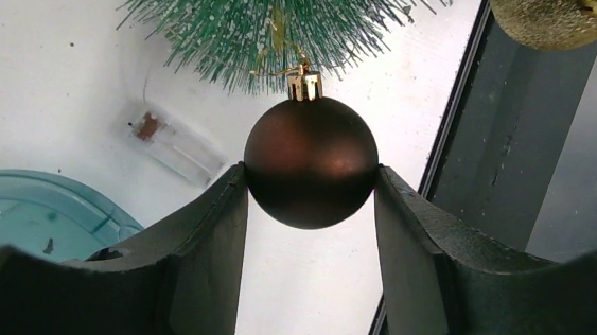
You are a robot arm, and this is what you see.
Q: What's the actual width across the glossy brown bauble @ [311, 153]? Answer in a sentence.
A: That'd be about 45 mm.
Q: Report the depth value at the glossy brown bauble @ [311, 153]. Tell me briefly.
A: 131 mm from the camera.
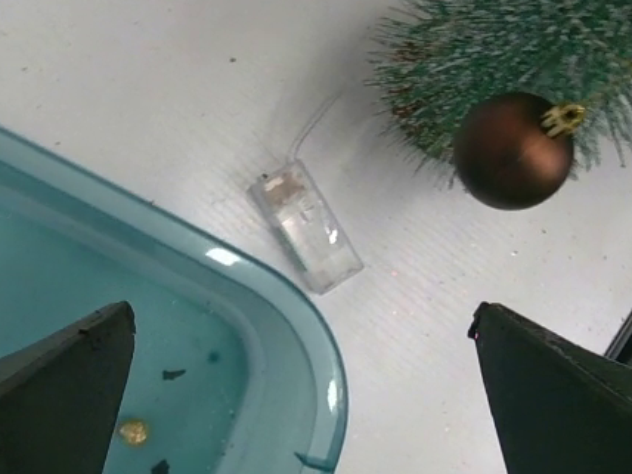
Q: What's the actual width across the brown bauble? Answer in a sentence.
A: That'd be about 36 mm.
Q: Report the depth value at the brown bauble. Tell me briefly.
A: 219 mm from the camera.
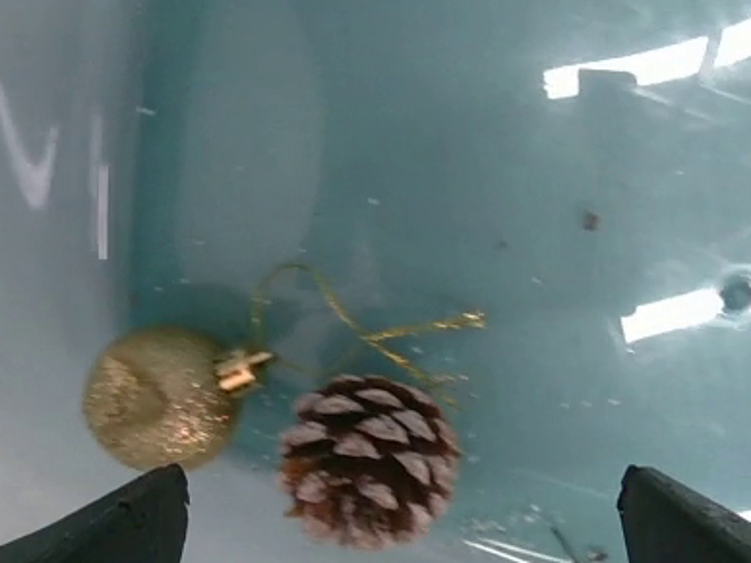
Q: What's the actual width across the pine cone? Answer in a sentence.
A: That'd be about 41 mm.
Q: Report the depth value at the pine cone. Tell me briefly.
A: 172 mm from the camera.
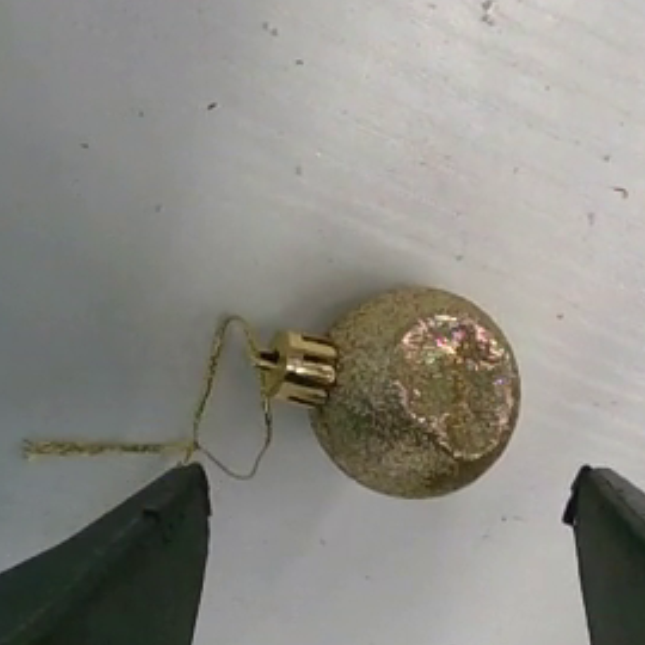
Q: What's the actual width across the gold ball? Answer in a sentence.
A: That'd be about 32 mm.
Q: Report the depth value at the gold ball. Tell me briefly.
A: 156 mm from the camera.
